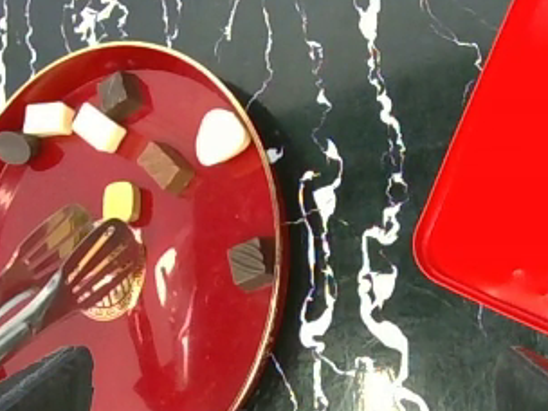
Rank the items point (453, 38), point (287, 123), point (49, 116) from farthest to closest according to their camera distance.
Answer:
point (49, 116) > point (287, 123) > point (453, 38)

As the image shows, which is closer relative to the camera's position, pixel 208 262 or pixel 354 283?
pixel 354 283

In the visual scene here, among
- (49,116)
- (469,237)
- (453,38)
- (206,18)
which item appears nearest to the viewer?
(469,237)

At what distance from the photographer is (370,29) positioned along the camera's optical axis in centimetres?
42.1

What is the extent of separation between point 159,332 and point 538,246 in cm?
24.0

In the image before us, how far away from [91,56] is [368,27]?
19.9cm

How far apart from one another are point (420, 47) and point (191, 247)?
18.3cm

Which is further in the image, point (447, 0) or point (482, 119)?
point (447, 0)

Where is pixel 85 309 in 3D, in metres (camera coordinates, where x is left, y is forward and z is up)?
(0.118, 0.444, -0.066)

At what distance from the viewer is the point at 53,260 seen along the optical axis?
1.389ft

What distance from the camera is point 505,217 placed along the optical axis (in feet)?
1.165

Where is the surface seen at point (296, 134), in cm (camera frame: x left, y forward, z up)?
(-1.4, 43.3, 4.2)

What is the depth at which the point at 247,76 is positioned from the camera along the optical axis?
460mm

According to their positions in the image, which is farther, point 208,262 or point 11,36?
point 11,36

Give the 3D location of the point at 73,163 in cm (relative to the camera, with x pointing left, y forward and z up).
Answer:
(14.6, 52.2, 3.0)

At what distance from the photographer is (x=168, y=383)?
1.449ft

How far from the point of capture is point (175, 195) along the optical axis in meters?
0.465

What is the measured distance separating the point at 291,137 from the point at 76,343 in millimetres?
208

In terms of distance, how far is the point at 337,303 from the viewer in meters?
0.397

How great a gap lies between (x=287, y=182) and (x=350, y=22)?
0.102 meters

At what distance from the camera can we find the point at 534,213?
0.348 metres

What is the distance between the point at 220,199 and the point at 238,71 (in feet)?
0.277

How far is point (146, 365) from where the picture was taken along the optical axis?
1.487ft
